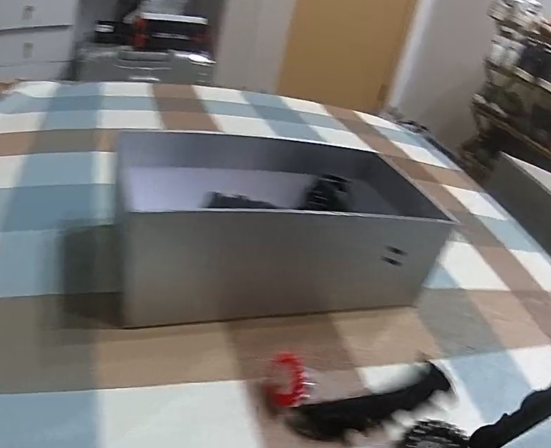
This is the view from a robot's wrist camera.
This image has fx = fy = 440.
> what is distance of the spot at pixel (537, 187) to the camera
0.529 metres
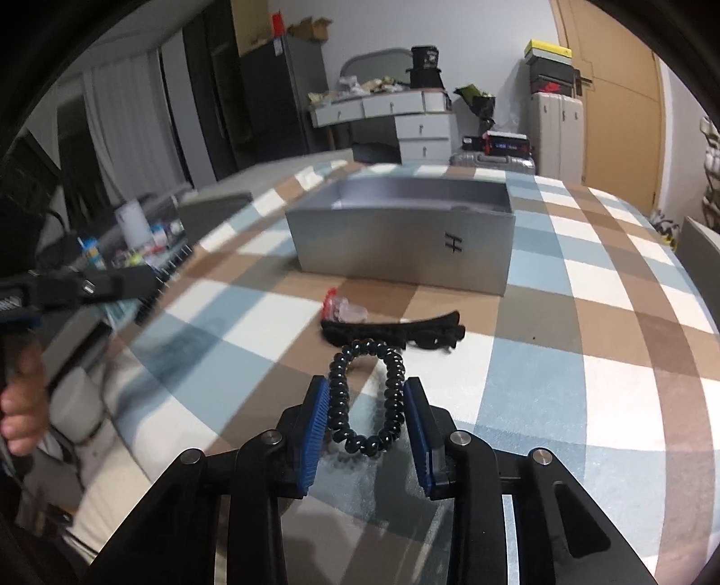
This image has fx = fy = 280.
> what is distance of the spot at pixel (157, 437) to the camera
0.133 metres
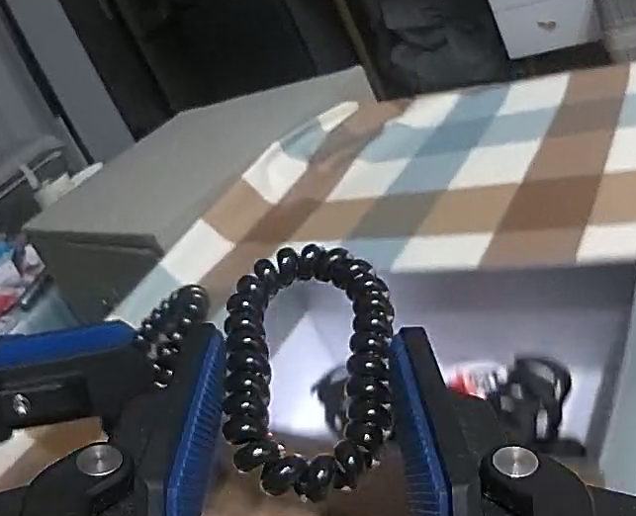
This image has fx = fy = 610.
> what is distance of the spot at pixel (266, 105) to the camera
0.774 metres
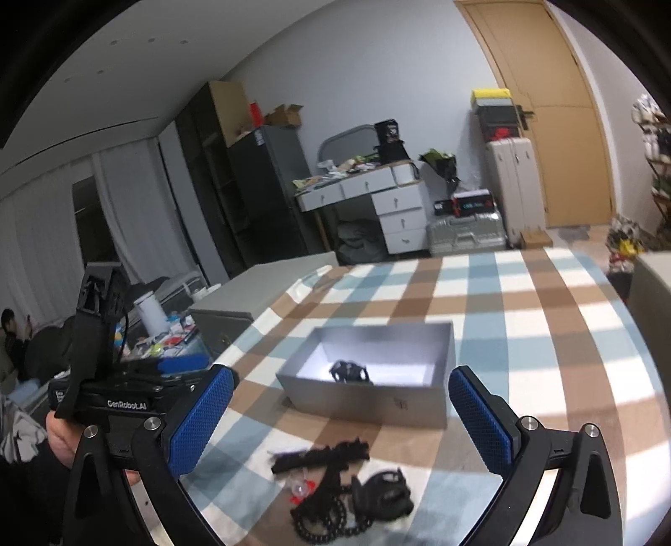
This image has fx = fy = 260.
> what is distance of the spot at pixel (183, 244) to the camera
2.949 metres
